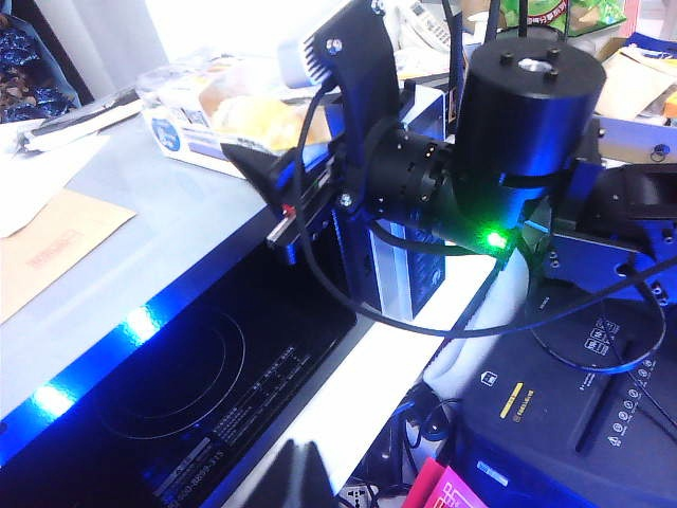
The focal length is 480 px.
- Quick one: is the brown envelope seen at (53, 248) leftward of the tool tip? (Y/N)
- Y
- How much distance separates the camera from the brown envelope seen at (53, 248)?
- Approx. 32.4 centimeters
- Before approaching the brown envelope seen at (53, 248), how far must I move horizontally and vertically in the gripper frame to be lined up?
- Left: 19.0 centimeters, then down: 7.4 centimeters
